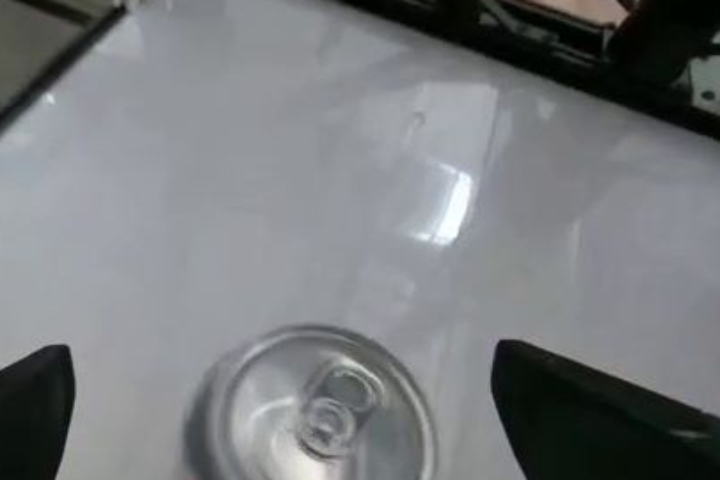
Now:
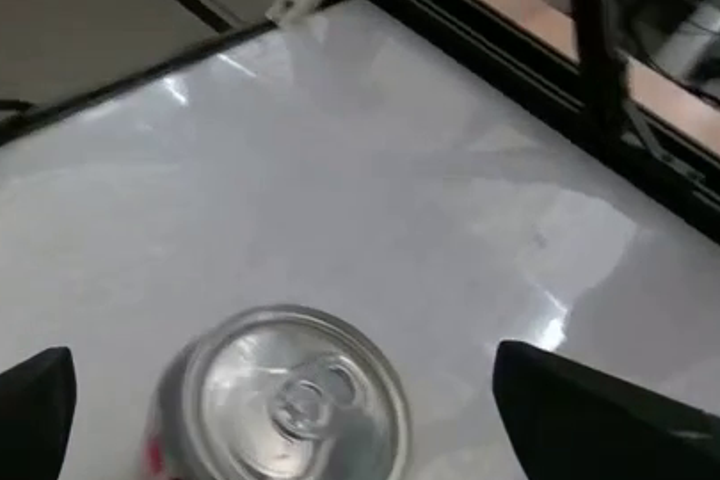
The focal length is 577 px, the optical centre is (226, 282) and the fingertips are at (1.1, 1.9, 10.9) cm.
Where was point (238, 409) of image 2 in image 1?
[268, 448]
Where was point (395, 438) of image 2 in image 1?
[419, 429]
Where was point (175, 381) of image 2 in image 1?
[201, 443]
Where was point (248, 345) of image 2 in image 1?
[254, 384]
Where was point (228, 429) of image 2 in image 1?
[266, 472]
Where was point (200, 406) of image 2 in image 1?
[234, 460]
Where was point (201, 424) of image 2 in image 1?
[242, 476]
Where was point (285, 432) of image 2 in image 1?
[320, 457]
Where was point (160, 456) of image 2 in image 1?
out of view
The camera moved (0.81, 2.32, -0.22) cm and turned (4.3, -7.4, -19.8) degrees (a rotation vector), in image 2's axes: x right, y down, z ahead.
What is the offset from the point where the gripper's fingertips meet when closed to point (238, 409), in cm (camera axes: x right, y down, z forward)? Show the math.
Match in image 1: (268, 448)
Lens distortion: small
Without the rotation = (268, 448) rotated by (-4.3, 7.4, 19.8) degrees = (276, 515)
Disparity in y = 515 − 409 = 106 px
Pixels from centre = 515 − 282 = 233 px
Depth = (focal length × move down − pixels from centre × move ahead) ÷ disparity = (577 × 2.32 − 233 × (-0.22)) ÷ 106 = (1338.64 − (-51.26)) ÷ 106 = 1389.9 ÷ 106 = 13.1 cm
Right of the camera = (x − centre x) × depth ÷ focal length = (238 − 226) × 13.1 ÷ 577 = 0.3 cm
Down from the camera = (y − centre y) × depth ÷ focal length = (409 − 282) × 13.1 ÷ 577 = 2.9 cm
From the fingertips = (right, down, depth) − fingertips = (0.3, 2.9, 13.1) − (1.1, 1.9, 10.9) = (-0.8, 1.0, 2.2) cm
Between the fingers? no
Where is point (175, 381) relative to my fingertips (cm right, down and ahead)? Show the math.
Match in image 1: (201, 443)
Lens distortion: small
Without the rotation = (201, 443) rotated by (-4.3, 7.4, 19.8) degrees = (213, 484)
Disparity in y = 484 − 381 = 103 px
Pixels from centre = 484 − 282 = 202 px
Depth = (focal length × move down − pixels from centre × move ahead) ÷ disparity = (577 × 2.32 − 202 × (-0.22)) ÷ 103 = (1338.64 − (-44.44)) ÷ 103 = 1383.08 ÷ 103 = 13.4 cm
Right of the camera = (x − centre x) × depth ÷ focal length = (175 − 226) × 13.4 ÷ 577 = -1.2 cm
Down from the camera = (y − centre y) × depth ÷ focal length = (381 − 282) × 13.4 ÷ 577 = 2.3 cm
From the fingertips = (right, down, depth) − fingertips = (-1.2, 2.3, 13.4) − (1.1, 1.9, 10.9) = (-2.3, 0.4, 2.5) cm
Between the fingers? no
